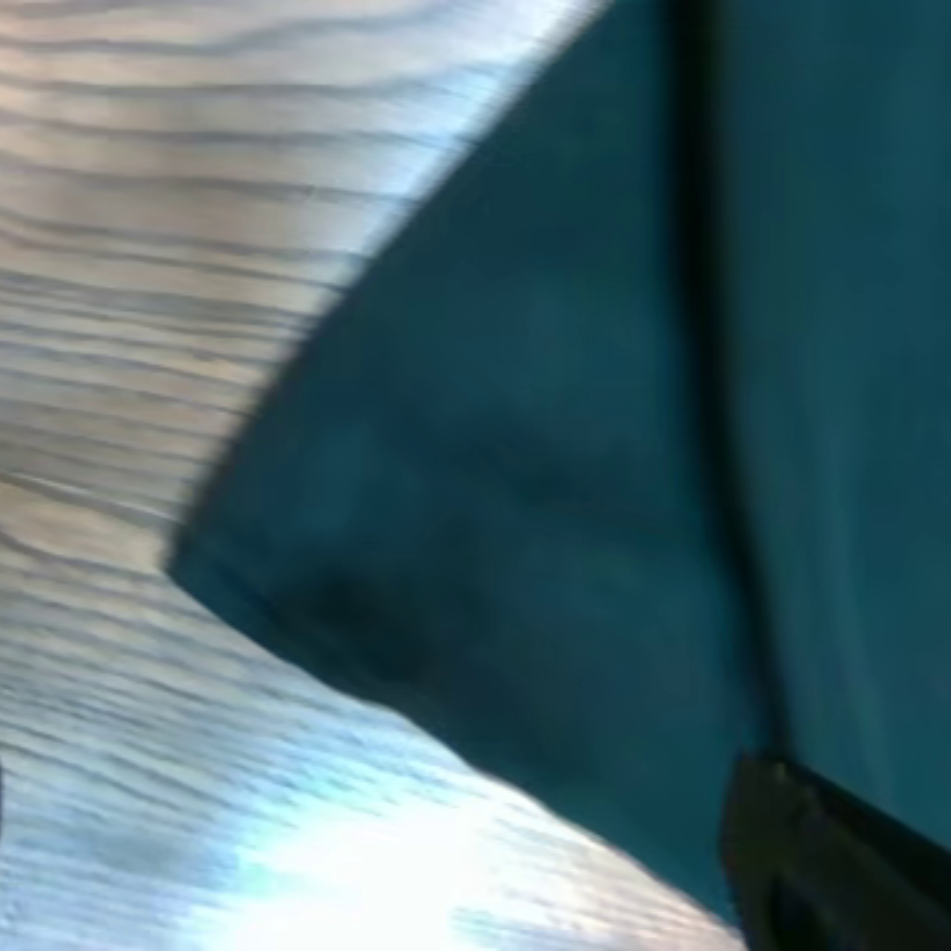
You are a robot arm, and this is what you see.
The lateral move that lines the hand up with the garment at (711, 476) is 7 cm to the right.
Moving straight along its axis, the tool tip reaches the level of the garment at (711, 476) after 9 cm.
